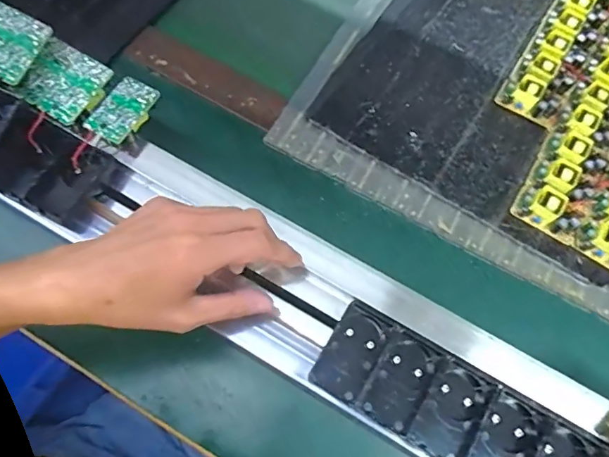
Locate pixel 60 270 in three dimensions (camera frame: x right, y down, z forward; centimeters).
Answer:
(-15.8, 2.7, 31.5)

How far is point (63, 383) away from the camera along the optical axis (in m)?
0.818

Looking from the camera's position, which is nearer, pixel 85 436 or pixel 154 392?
pixel 154 392

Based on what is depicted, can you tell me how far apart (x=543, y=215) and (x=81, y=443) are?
0.531 meters

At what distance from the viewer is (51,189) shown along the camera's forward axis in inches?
16.30

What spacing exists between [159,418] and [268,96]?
0.338 meters

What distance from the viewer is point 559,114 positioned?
510 millimetres

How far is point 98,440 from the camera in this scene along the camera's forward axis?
518mm

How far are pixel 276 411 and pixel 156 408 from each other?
10.5 centimetres

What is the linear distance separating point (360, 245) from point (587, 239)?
21.4 centimetres

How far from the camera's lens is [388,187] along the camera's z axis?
0.493 m

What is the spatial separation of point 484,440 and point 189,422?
241 mm

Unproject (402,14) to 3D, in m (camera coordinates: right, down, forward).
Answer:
(0.114, -0.249, 0.567)

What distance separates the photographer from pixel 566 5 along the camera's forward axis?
55.7 centimetres

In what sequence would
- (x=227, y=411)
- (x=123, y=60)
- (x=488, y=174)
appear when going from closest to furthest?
(x=227, y=411) → (x=488, y=174) → (x=123, y=60)

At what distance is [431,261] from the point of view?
1.570ft

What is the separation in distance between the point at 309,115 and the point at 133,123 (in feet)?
0.599

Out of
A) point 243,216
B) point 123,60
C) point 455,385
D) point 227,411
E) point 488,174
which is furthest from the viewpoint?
point 123,60

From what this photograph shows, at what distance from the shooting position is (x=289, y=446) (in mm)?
424

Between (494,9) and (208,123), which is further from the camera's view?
(494,9)

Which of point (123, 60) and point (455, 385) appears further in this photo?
point (123, 60)

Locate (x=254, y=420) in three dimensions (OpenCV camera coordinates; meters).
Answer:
(-0.044, 0.169, 0.428)

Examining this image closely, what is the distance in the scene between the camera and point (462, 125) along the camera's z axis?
20.31 inches
